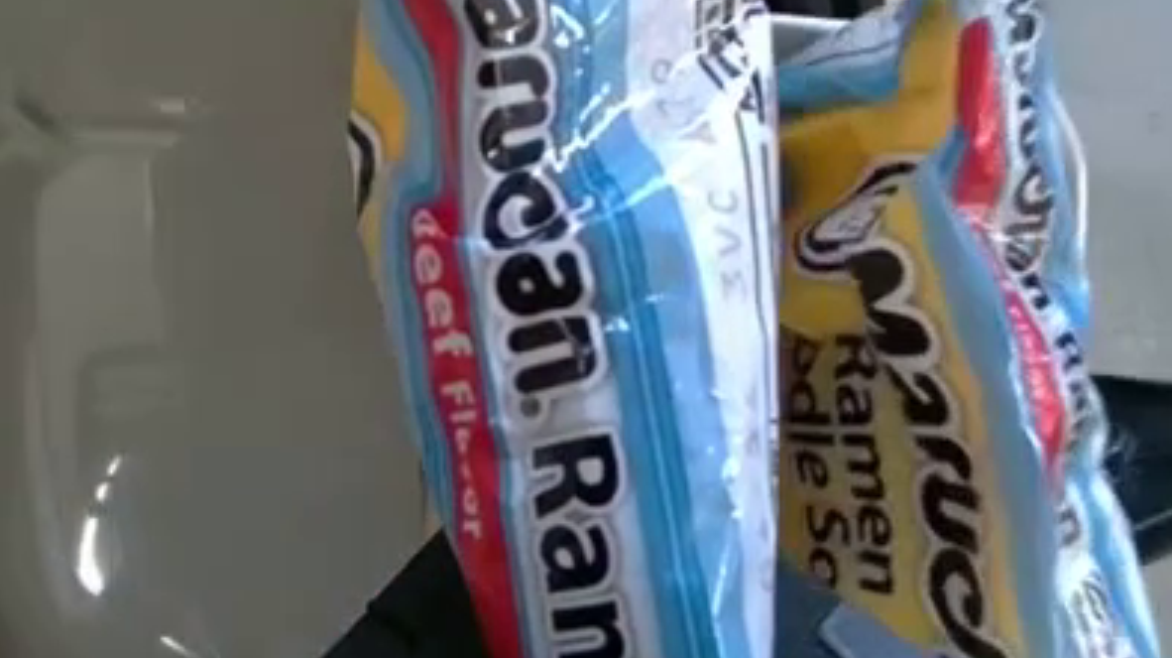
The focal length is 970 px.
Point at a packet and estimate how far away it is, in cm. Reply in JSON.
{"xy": [566, 165], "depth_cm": 6.6}
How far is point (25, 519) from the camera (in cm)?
19.3
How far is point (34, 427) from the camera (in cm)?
19.2
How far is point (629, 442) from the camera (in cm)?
6.4
